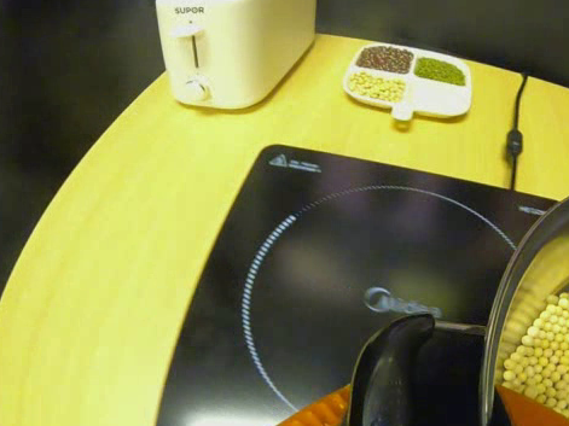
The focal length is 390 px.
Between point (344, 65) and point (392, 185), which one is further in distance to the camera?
point (344, 65)

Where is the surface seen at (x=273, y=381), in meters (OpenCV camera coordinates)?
(-0.013, 0.108, 0.204)

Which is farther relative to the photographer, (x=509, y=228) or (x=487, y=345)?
(x=509, y=228)

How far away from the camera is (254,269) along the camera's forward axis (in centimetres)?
25.2

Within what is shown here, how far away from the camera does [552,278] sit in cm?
16.0

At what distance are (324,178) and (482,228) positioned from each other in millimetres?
126

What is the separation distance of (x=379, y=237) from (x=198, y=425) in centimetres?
18.3

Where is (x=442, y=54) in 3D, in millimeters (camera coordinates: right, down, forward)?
(203, -259, 470)

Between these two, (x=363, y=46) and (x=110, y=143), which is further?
(x=363, y=46)

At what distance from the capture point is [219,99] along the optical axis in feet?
1.32

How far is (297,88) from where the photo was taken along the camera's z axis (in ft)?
1.48

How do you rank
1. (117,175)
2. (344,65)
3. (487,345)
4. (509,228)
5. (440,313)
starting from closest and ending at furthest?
(487,345), (440,313), (509,228), (117,175), (344,65)

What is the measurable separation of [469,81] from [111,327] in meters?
0.50

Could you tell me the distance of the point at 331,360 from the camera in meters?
0.21

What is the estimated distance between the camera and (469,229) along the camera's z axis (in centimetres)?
24.9

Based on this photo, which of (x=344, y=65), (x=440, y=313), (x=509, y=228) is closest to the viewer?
(x=440, y=313)

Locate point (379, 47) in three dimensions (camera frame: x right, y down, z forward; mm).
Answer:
(115, -264, 486)

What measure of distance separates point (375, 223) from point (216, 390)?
0.534 feet

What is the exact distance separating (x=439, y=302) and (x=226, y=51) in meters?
0.32

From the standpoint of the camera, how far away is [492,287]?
218 mm

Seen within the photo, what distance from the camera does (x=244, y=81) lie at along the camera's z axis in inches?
15.31

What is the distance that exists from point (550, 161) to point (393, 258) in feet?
0.86

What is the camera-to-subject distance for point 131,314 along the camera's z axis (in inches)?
11.38
